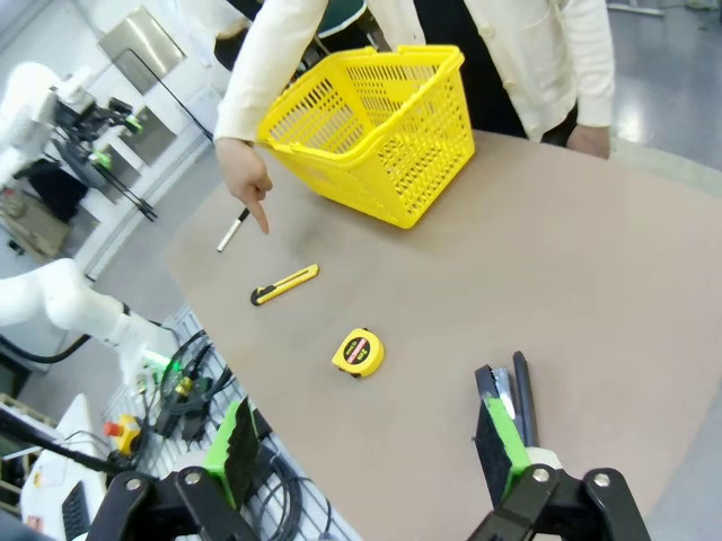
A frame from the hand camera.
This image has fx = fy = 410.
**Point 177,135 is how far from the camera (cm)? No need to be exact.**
approx. 399 centimetres

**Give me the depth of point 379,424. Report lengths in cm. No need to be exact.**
approx. 47 centimetres

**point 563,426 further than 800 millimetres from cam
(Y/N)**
N

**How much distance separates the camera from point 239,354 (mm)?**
approx. 666 millimetres

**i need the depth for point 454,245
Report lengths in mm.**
approx. 565 millimetres

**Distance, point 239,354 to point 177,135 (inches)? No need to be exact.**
approx. 163 inches

